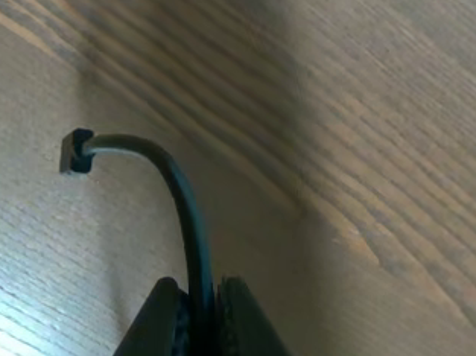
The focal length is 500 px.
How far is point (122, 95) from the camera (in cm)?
25.8
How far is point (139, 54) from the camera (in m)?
0.26
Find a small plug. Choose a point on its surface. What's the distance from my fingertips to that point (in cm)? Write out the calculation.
Where the fingertips would meet: pixel (195, 306), depth ≈ 9.5 cm
Small plug: pixel (76, 162), depth ≈ 24.6 cm
Forward = object depth - fingertip depth = 24.6 - 9.5 = 15.1 cm
Right of the fingertips ≈ -6.1 cm
Down from the fingertips ≈ -1.9 cm
Total distance = sqrt(forward^2 + right^2 + down^2) = sqrt(15.1^2 + (-6.1)^2 + (-1.9)^2) = 16.4 cm
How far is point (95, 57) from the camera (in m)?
0.26
